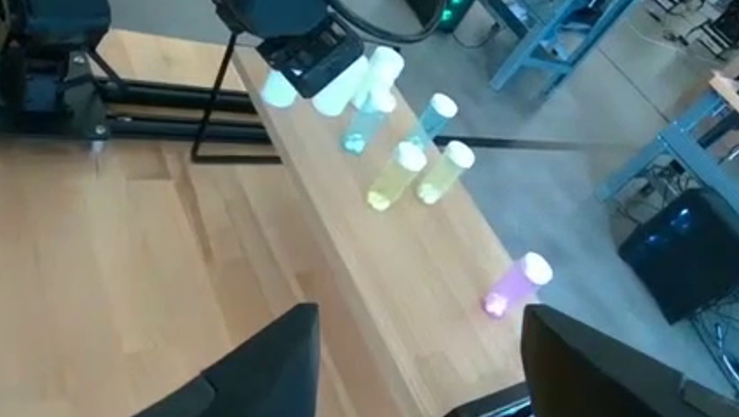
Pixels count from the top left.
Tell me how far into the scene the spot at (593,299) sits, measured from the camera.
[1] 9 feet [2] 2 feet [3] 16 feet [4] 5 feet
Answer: 1
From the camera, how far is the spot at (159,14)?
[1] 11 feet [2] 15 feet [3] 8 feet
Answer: 3
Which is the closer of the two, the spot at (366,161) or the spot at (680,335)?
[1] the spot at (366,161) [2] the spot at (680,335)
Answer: 1
